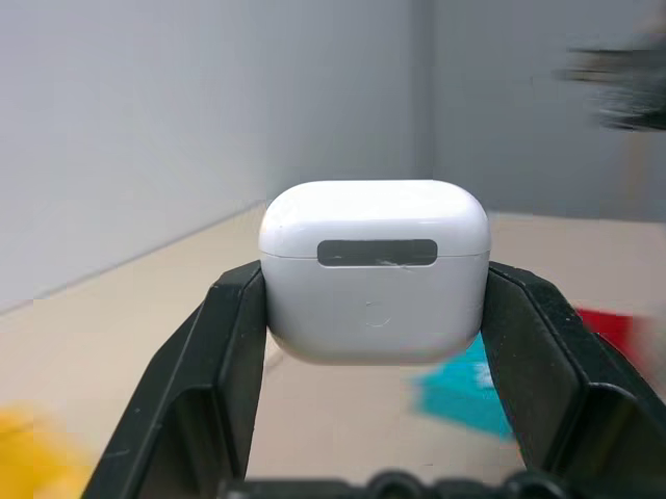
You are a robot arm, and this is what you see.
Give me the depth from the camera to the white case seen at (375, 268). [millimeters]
83
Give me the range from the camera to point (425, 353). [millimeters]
90
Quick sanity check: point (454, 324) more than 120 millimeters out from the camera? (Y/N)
N.
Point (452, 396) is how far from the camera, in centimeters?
28.5
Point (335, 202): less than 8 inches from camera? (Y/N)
Y.
